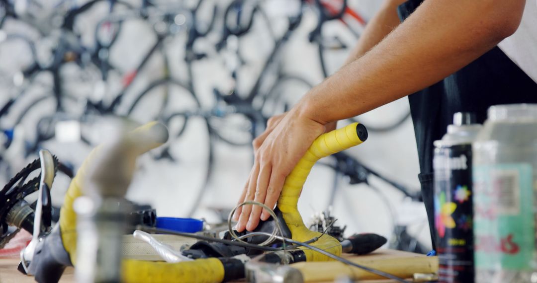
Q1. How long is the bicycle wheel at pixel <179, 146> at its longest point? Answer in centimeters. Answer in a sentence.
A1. The span of the bicycle wheel at pixel <179, 146> along its longest direction is 61.5 cm.

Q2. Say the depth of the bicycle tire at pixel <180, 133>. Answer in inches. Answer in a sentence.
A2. The bicycle tire at pixel <180, 133> has a depth from the camera of 148.8 in.

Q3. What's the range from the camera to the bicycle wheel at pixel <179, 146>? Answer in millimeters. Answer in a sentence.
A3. In this image, the depth of the bicycle wheel at pixel <179, 146> is roughly 3768 mm.

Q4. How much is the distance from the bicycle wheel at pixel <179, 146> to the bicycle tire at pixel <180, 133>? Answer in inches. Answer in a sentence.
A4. The actual distance between the bicycle wheel at pixel <179, 146> and the bicycle tire at pixel <180, 133> is close to 2.4 in.

